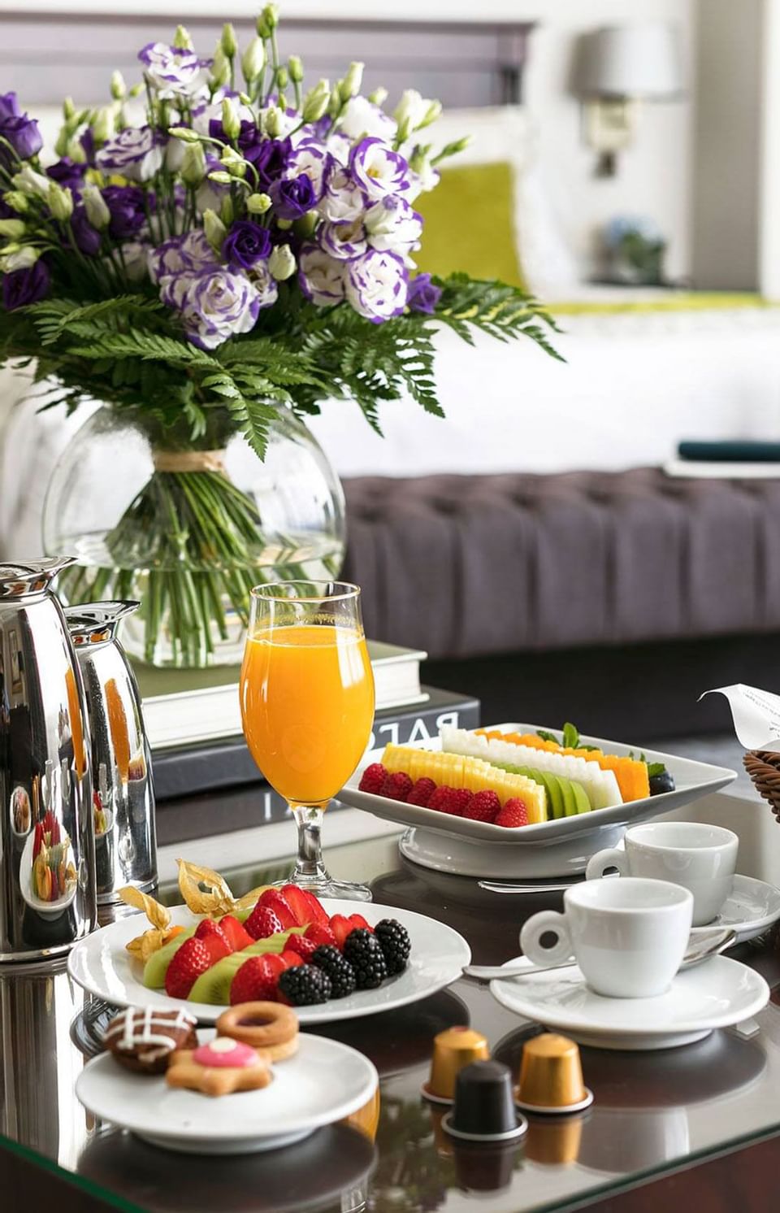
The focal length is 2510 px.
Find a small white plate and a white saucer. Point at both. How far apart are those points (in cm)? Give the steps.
Small white plate: pixel (403, 989), depth ≈ 125.4 cm
White saucer: pixel (236, 1114), depth ≈ 111.5 cm
Gap in the image plane ≈ 8.2 cm
Depth gap = 125.4 − 111.5 = 13.9 cm
Distance = √(gap in the image plane² + depth gap²) = √(8.2² + 13.9²) = 16.1 cm
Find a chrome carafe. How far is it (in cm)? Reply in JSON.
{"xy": [117, 752], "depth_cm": 145.6}
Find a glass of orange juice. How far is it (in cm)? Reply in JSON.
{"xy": [308, 707], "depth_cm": 142.3}
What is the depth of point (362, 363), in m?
1.717
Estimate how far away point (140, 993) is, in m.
1.252
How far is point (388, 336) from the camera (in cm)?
172.7
